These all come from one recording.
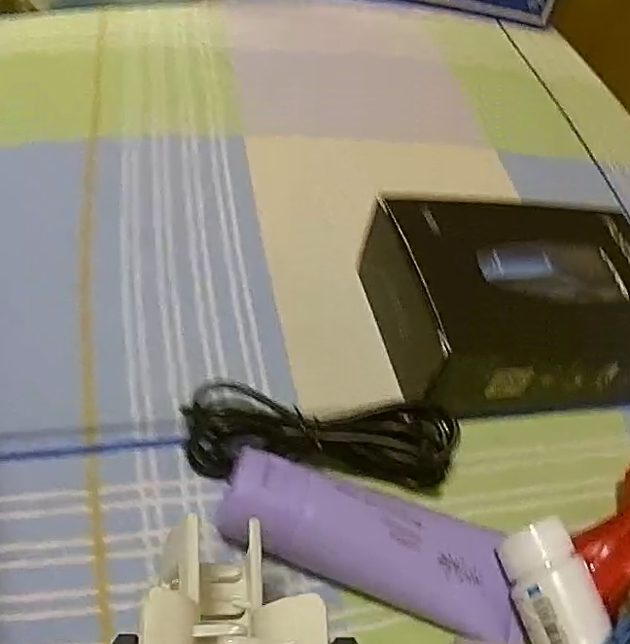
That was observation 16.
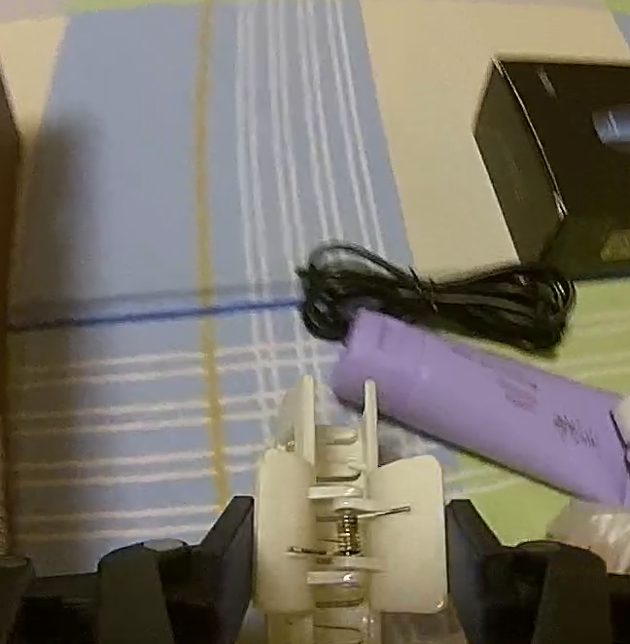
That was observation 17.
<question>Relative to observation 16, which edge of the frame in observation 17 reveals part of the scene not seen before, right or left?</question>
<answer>Left.</answer>
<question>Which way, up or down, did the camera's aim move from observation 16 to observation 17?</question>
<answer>Down.</answer>
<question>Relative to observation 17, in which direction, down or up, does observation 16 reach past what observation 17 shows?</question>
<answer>Up.</answer>
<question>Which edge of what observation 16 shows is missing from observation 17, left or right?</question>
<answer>Right.</answer>
